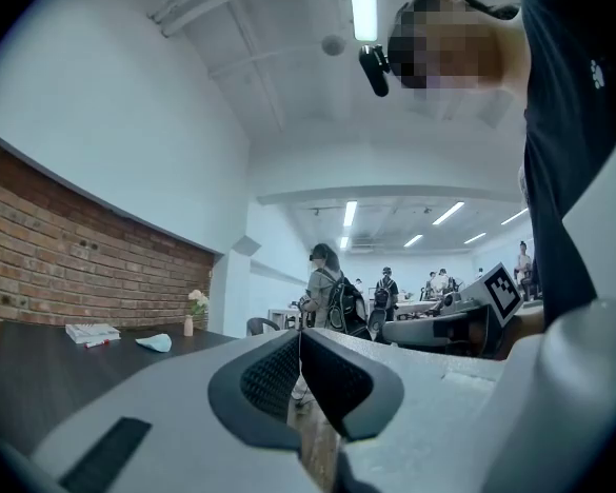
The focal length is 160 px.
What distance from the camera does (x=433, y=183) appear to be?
4.686 feet

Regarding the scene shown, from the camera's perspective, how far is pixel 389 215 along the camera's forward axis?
3554mm

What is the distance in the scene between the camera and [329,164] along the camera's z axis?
1663mm

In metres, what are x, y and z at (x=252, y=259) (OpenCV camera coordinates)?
(-0.722, 0.171, 1.990)

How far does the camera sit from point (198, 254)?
50.49 inches

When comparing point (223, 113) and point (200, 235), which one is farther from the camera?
point (223, 113)

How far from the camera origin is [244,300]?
167.5 centimetres

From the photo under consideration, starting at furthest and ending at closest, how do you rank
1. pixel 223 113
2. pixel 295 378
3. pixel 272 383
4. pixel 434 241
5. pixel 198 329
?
pixel 434 241 → pixel 223 113 → pixel 198 329 → pixel 295 378 → pixel 272 383

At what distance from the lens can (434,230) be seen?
3.913 metres

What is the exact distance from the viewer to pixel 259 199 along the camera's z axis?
178.3 cm

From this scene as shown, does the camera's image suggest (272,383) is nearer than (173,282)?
Yes

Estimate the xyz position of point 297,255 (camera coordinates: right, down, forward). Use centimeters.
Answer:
(-28.2, 24.1, 425.5)

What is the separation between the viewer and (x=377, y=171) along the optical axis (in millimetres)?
1550

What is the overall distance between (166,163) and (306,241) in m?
4.534

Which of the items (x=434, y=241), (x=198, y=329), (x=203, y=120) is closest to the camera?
(x=198, y=329)

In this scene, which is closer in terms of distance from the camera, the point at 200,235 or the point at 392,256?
the point at 200,235

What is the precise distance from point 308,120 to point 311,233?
3161 mm

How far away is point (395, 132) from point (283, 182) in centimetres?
155.9

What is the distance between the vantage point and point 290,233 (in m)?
3.702

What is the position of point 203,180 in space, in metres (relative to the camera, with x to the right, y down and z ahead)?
(-0.894, -0.573, 1.166)

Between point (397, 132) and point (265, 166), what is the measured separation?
172.6 cm

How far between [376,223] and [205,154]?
3.907 m

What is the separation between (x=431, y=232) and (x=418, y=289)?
1.696 m
